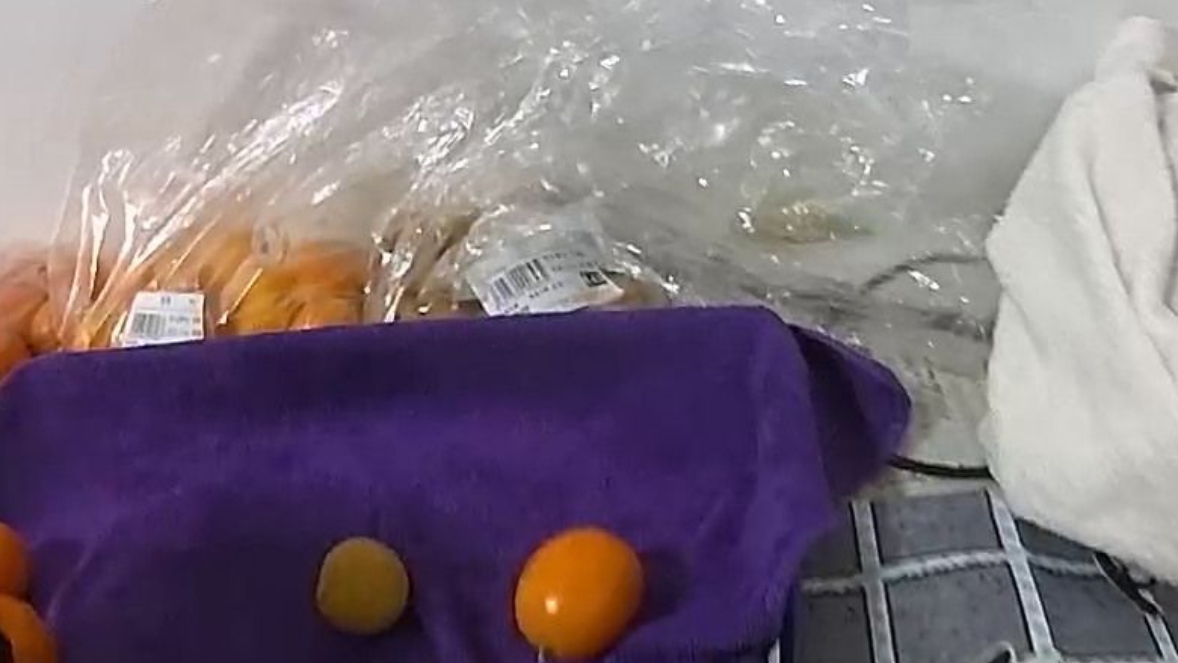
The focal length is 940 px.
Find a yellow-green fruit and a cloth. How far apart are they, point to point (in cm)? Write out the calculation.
Yellow-green fruit: at (358, 589), depth ≈ 25.6 cm
Cloth: at (1172, 405), depth ≈ 20.4 cm
Offset in the image plane ≈ 21.9 cm
Depth offset = 25.6 - 20.4 = 5.2 cm
Straight-line distance = √(offset in the image plane² + depth offset²) = √(21.9² + 5.2²) = 22.5 cm
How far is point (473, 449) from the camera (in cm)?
32.4
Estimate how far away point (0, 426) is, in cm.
34.6
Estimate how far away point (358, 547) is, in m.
0.26
